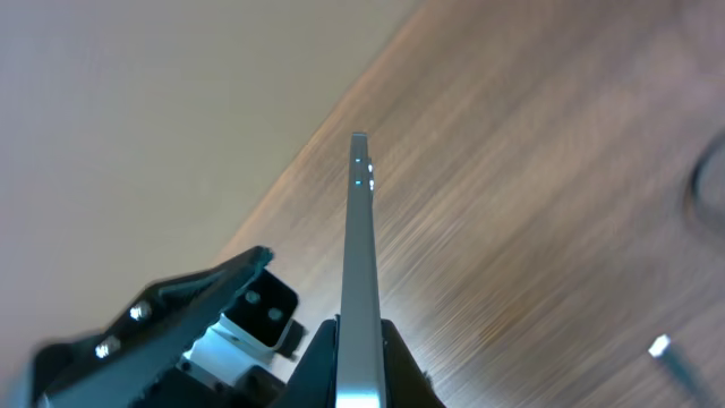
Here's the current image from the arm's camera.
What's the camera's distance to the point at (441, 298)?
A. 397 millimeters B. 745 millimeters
A
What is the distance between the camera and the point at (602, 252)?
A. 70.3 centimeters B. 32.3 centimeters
B
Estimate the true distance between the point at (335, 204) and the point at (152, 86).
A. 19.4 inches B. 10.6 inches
B
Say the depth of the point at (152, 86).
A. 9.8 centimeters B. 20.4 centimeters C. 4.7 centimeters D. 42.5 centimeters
D
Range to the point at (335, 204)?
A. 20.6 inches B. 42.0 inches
A
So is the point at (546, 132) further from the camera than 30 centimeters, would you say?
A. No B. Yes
B
